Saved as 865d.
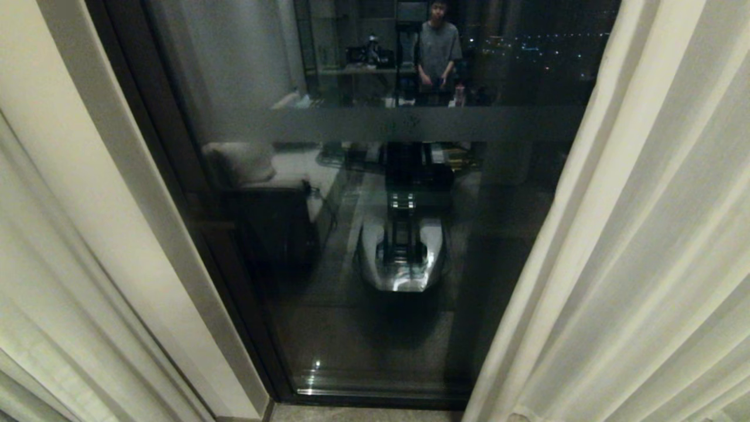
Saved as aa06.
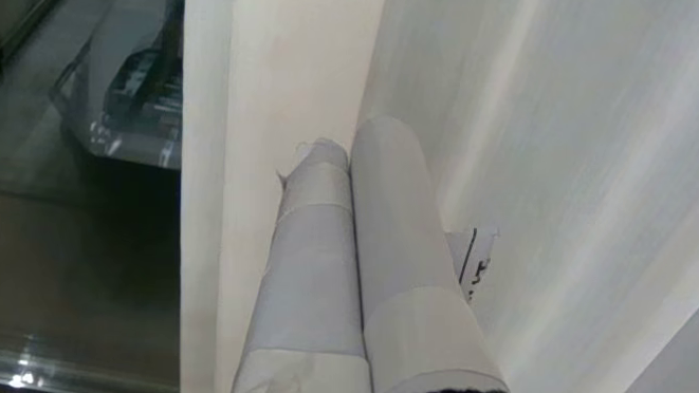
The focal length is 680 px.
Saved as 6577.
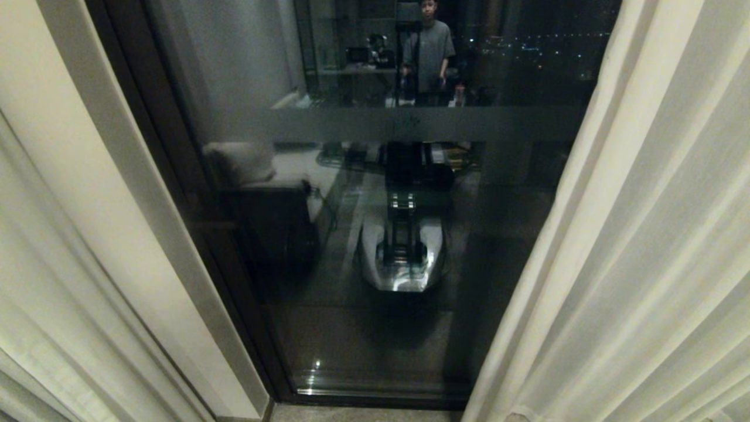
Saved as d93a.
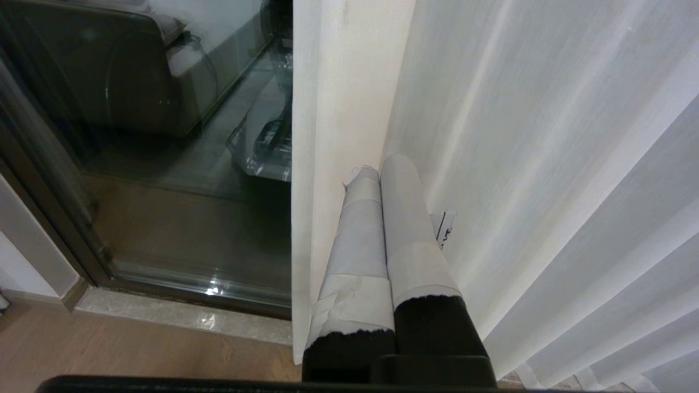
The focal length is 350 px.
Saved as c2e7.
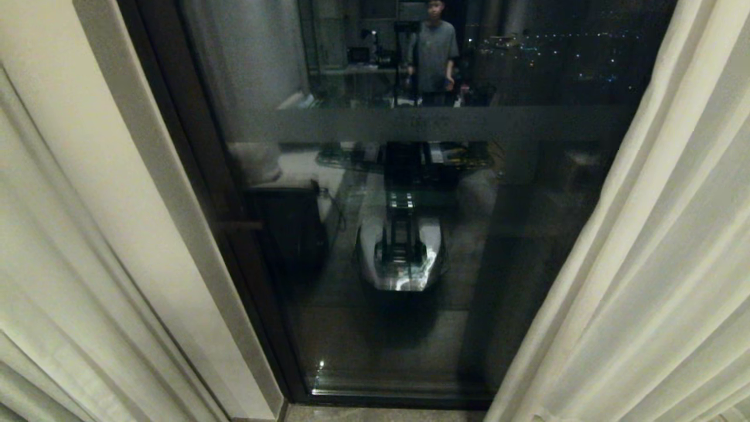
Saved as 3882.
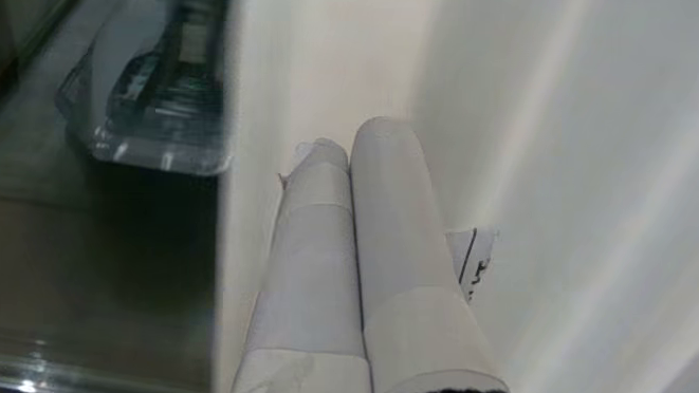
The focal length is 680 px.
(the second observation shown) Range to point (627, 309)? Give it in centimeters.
It's roughly 70.4 centimetres from the lens.
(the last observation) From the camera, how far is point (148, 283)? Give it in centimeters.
96.4 centimetres.
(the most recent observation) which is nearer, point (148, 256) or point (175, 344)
Point (148, 256).
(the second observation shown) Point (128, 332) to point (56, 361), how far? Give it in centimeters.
Just about 19.5 centimetres.
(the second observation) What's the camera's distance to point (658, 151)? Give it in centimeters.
Looks like 58.9 centimetres.
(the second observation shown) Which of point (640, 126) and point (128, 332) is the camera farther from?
I'd go with point (128, 332).
